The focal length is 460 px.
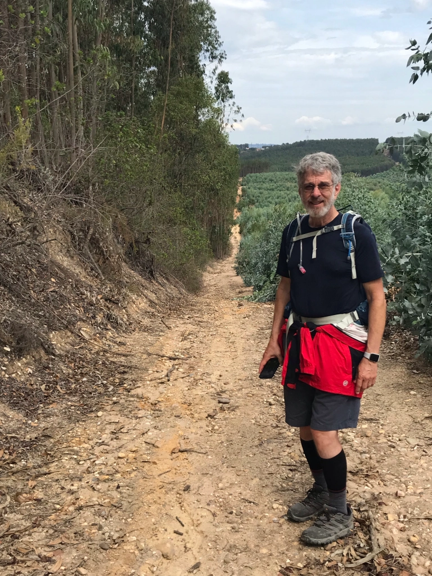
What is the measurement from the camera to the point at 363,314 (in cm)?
259

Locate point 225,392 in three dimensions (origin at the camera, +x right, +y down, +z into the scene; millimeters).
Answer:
(105, 1189, 5262)

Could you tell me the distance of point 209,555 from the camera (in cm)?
269

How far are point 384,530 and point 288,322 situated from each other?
54.4 inches

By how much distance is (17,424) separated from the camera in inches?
158

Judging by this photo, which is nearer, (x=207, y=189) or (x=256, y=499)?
(x=256, y=499)

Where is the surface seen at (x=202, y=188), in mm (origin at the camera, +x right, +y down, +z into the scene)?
(-746, -5401, 25109)

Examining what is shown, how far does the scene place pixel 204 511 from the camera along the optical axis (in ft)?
10.1

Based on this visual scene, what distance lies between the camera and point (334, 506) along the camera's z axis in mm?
2775

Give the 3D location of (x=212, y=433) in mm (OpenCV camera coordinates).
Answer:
(-28, 1330, 4230)

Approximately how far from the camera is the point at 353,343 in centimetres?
256

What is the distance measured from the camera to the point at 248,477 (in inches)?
138

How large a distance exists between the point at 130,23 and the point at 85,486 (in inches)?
842

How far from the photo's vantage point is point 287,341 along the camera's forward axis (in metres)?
2.83

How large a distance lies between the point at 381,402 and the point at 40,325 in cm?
401

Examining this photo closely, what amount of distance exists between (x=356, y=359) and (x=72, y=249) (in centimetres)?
694

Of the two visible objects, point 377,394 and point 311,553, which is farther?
point 377,394

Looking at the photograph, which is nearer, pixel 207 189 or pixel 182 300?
pixel 182 300

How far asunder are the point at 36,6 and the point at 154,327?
7.30 m

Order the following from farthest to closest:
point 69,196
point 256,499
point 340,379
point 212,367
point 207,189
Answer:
point 207,189
point 69,196
point 212,367
point 256,499
point 340,379

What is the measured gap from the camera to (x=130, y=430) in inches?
167

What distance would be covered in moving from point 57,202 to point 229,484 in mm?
6583

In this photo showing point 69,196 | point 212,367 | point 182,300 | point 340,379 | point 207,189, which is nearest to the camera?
point 340,379
